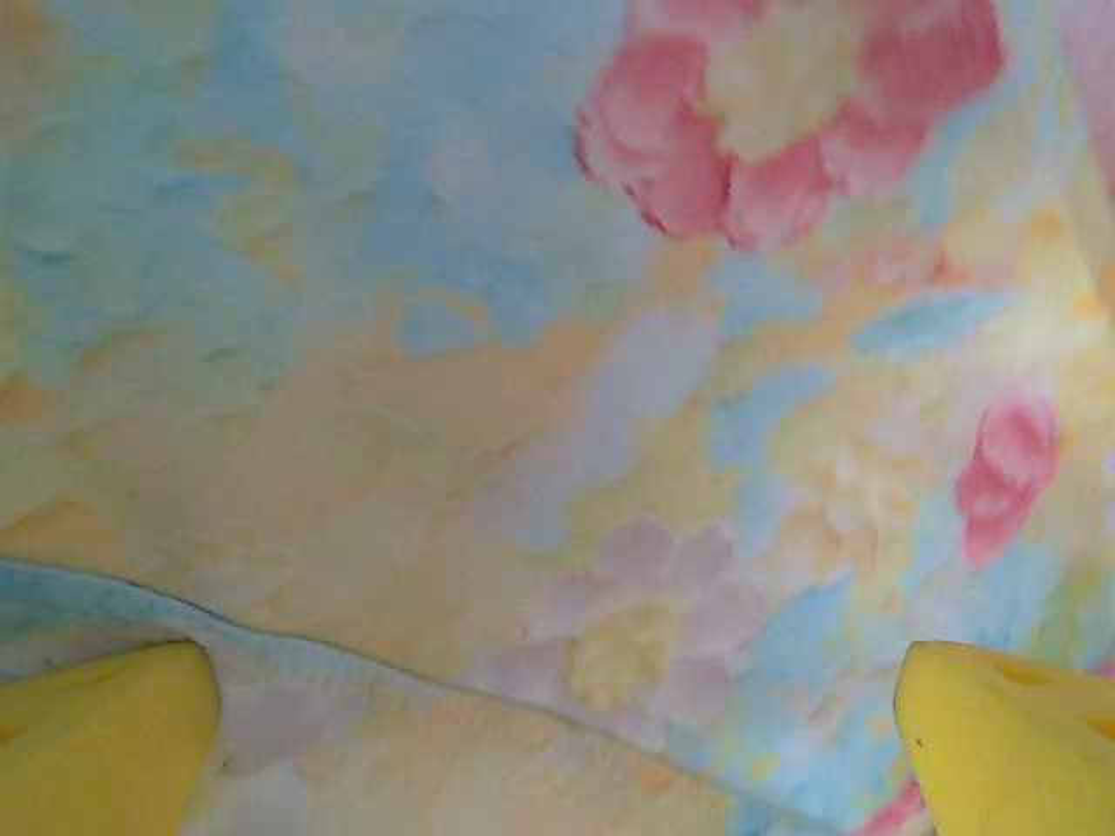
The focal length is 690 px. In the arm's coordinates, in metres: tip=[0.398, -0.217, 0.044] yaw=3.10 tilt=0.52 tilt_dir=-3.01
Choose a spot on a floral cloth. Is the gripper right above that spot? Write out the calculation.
Floral cloth: pixel (617, 366)
Going straight down, the gripper lands at: (498, 612)
Gap right in the image ~ 0.021 m
Gap up in the image ~ 0.037 m
Image right, in the arm's axes = (cos(yaw), sin(yaw)) = (cos(3.10), sin(3.10)) = (-0.999, 0.042)
Image up, in the arm's axes = (-sin(yaw), cos(yaw)) = (-0.042, -0.999)
Move = gap right * image right + gap up * image up = 0.021 * (-0.999, 0.042) + 0.037 * (-0.042, -0.999) = (-0.023, -0.036) m
Target = tip + move = (0.398, -0.217) + (-0.023, -0.036) = (0.375, -0.253) m
Distance to move = sqrt((-0.023)**2 + (-0.036)**2) = 0.043 m
Lined up (within 0.02 m)? 0.043 >= 0.02, so no
